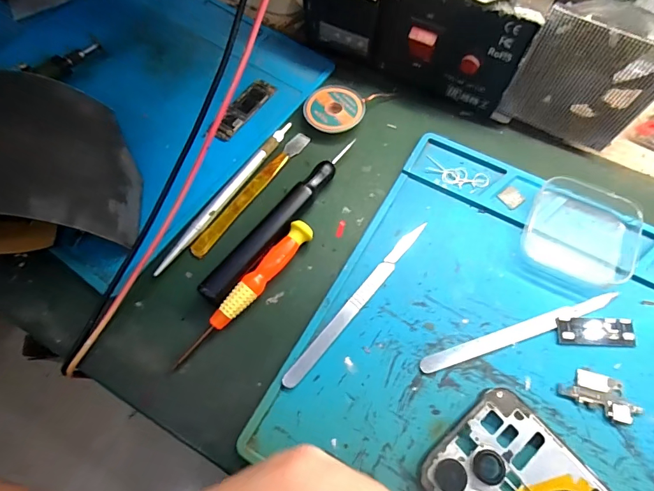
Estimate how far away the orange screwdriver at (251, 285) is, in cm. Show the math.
Edge pixels: (307, 224), (172, 370)
Actual size across the line of sight: about 12.3 cm
Apparent size = sqrt((307 - 172)^2 + (370 - 224)^2) = 199 px
Focal length: about 390 px
Distance from the camera = focal length * actual size / apparent size = 390 * 12.3 / 199 = 24.1 cm
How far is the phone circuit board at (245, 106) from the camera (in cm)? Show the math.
Edge pixels: (268, 83), (216, 136)
Actual size across the line of sight: about 5.8 cm
Apparent size = sqrt((268 - 216)^2 + (136 - 83)^2) = 74 px
Distance from the camera = focal length * actual size / apparent size = 390 * 5.8 / 74 = 30.6 cm
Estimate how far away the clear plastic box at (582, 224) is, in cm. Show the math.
Edge pixels: (528, 215), (638, 253)
Actual size across the line of sight: about 7.5 cm
Apparent size = sqrt((638 - 528)^2 + (253 - 215)^2) = 116 px
Distance from the camera = focal length * actual size / apparent size = 390 * 7.5 / 116 = 25.2 cm
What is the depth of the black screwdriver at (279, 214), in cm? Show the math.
Edge pixels: (354, 141), (205, 298)
Actual size across the line of sight: about 14.5 cm
Apparent size = sqrt((354 - 205)^2 + (298 - 141)^2) = 216 px
Distance from the camera = focal length * actual size / apparent size = 390 * 14.5 / 216 = 26.2 cm
